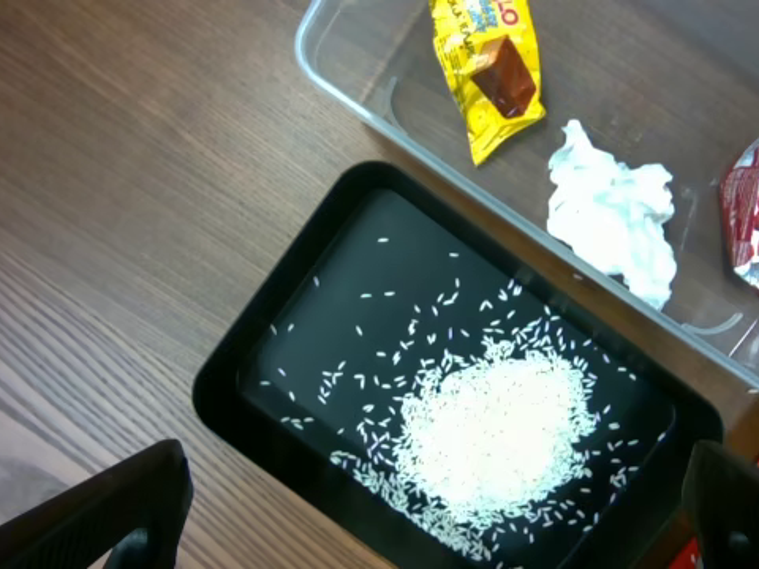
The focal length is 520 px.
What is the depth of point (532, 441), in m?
0.333
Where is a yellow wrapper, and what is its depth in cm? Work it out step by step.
Position in the image: (475, 22)
Edges: (448, 83), (539, 62)
Size in the image = √((539 − 448)² + (83 − 62)²) = 93 px
Physical size ≈ 5.3 cm
Distance from the camera = focal length × physical size / size in the image = 520 × 5.3 / 93 = 29.6 cm
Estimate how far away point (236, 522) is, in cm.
34.1
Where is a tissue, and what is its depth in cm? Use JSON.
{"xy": [611, 199], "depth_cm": 29.6}
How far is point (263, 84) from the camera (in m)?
0.331
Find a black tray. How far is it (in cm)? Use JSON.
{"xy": [288, 345], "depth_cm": 33.5}
